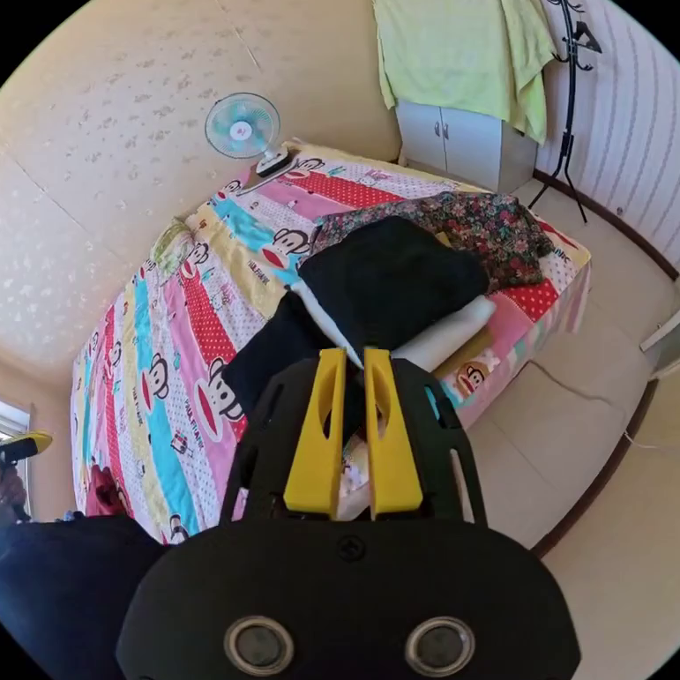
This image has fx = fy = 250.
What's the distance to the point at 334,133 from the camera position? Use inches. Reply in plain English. Its depth is about 53 inches.
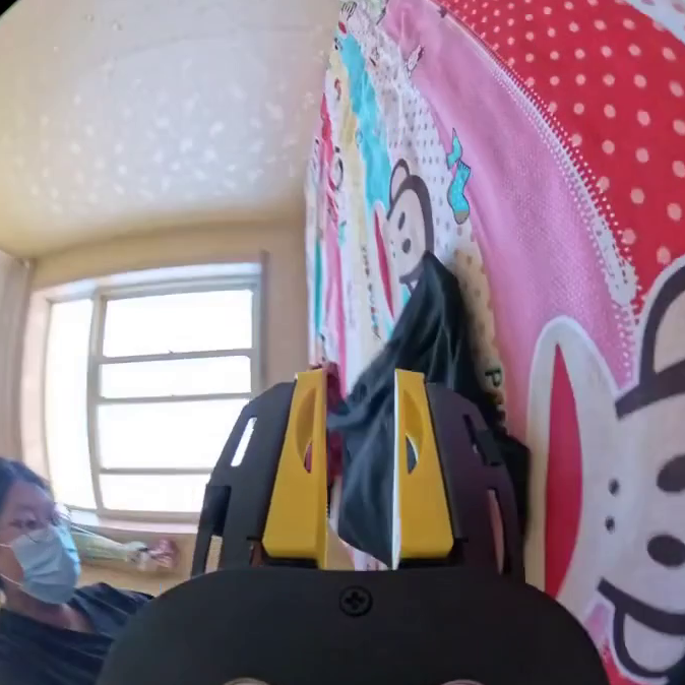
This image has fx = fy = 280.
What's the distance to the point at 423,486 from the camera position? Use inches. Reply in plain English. Its depth is about 3 inches.
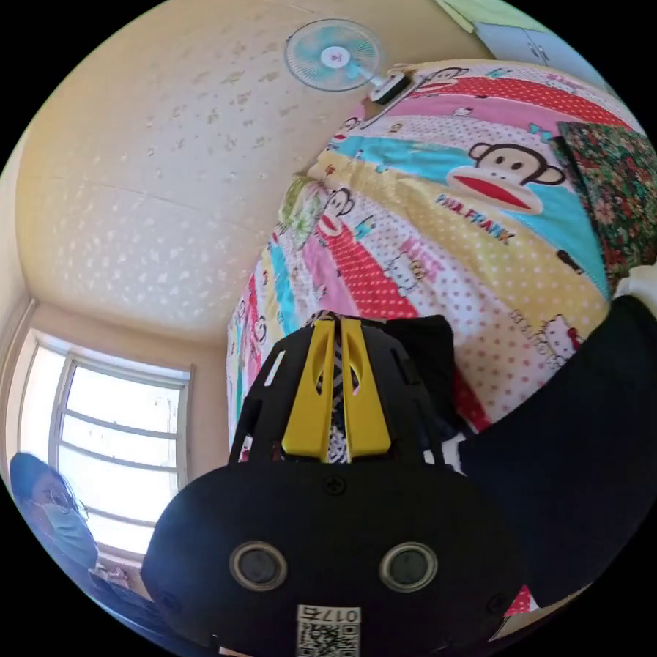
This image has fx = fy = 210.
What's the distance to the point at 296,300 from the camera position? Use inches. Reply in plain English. Its depth is about 28 inches.
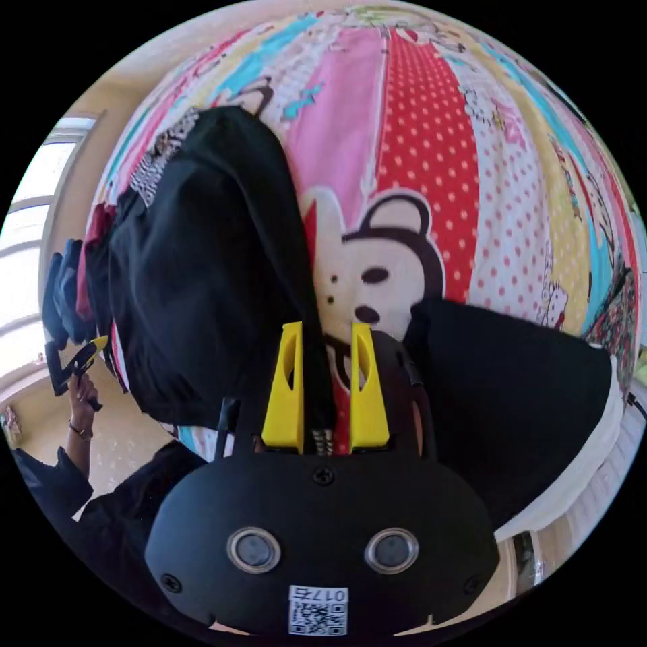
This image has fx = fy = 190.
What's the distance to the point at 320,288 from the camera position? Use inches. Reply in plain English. Its depth is about 7 inches.
